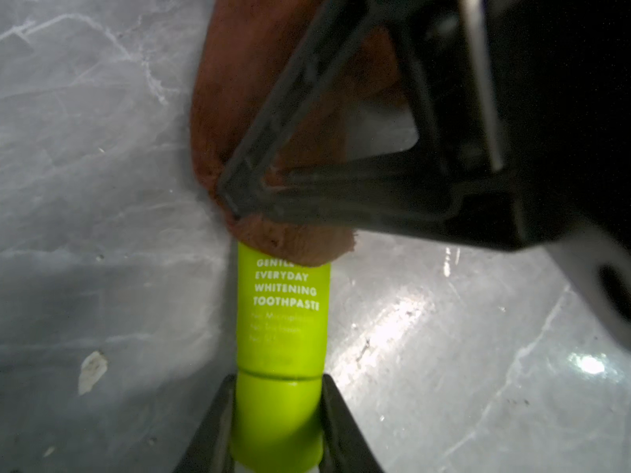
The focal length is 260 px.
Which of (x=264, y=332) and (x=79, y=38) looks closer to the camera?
(x=264, y=332)

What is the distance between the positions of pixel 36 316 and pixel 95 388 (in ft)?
0.109

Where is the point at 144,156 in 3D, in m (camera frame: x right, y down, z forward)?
(-0.072, -0.032, 0.104)

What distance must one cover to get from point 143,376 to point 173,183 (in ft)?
0.231

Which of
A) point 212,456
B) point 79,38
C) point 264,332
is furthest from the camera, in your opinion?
point 79,38

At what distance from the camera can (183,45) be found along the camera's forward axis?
0.384ft

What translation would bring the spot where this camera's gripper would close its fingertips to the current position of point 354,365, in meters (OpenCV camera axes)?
(0.027, -0.002, 0.014)

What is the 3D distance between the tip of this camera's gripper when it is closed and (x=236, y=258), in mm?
48

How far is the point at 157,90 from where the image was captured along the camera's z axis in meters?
0.110

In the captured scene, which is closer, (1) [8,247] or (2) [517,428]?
(1) [8,247]

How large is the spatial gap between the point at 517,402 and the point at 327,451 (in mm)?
89

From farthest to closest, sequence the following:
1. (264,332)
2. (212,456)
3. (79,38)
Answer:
(79,38), (264,332), (212,456)

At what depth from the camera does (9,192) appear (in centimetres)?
8.9

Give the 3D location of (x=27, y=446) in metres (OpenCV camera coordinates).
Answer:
(-0.097, 0.067, 0.077)

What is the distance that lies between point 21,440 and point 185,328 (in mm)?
62

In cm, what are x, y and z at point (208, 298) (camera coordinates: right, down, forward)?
(-4.2, 2.3, 9.9)

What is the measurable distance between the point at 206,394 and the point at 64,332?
56 mm

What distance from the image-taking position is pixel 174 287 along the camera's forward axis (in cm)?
9.7

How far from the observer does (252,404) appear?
0.266 ft

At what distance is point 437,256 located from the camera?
0.127m

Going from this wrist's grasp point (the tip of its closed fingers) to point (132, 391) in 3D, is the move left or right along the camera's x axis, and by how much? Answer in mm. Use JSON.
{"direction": "left", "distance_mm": 54}

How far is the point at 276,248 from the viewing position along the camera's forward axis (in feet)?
0.302

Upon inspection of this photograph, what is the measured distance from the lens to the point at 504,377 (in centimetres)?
12.4

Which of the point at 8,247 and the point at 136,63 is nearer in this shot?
the point at 8,247

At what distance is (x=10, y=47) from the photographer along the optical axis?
0.324 feet

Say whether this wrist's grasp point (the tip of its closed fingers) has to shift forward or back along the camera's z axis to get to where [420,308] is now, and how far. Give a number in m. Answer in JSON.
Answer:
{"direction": "forward", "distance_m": 0.026}

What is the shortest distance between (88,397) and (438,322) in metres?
0.138
